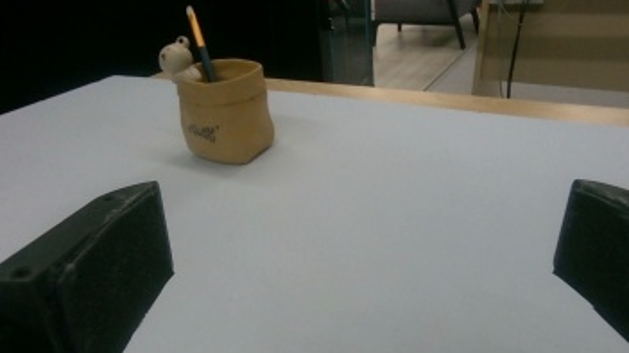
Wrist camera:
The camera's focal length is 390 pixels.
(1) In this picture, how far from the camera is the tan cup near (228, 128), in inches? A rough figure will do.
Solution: 13
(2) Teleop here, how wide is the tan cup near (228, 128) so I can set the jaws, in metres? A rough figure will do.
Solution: 0.08
